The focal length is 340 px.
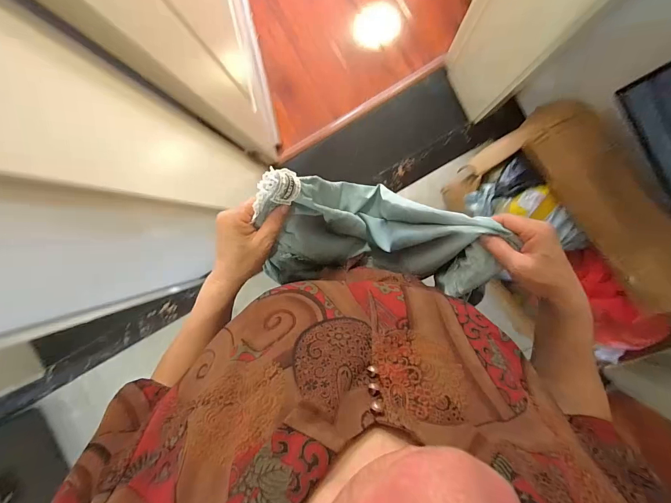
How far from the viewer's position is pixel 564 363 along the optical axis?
38.2 centimetres

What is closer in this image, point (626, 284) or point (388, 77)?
point (626, 284)

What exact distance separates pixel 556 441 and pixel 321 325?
7.93 inches

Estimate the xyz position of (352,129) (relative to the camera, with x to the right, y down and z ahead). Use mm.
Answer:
(63, -455, 1252)

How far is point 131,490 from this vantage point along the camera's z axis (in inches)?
8.47

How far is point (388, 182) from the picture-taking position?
1309 mm

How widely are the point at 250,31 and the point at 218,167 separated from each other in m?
0.870

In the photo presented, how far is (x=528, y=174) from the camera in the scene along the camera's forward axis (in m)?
0.883

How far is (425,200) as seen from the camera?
129.3 cm

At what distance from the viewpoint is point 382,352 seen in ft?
0.968

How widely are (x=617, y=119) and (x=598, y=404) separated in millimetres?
732

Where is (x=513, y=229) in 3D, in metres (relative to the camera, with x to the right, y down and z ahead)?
(0.199, -0.024, 0.376)

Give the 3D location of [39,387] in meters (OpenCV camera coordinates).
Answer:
(-1.296, 0.596, 1.470)

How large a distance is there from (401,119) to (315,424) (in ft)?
4.024

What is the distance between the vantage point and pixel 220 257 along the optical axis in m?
0.401

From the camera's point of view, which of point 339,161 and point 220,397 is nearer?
point 220,397

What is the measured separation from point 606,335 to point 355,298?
953 mm

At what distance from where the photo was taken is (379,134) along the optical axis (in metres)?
1.272

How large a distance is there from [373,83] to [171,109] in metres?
0.954

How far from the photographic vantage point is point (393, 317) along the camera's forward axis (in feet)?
1.057

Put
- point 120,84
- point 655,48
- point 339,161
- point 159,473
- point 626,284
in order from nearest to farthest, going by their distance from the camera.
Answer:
point 159,473
point 120,84
point 655,48
point 626,284
point 339,161

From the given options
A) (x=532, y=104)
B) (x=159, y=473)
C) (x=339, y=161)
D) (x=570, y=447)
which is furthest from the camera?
(x=339, y=161)

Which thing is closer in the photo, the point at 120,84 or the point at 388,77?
the point at 120,84
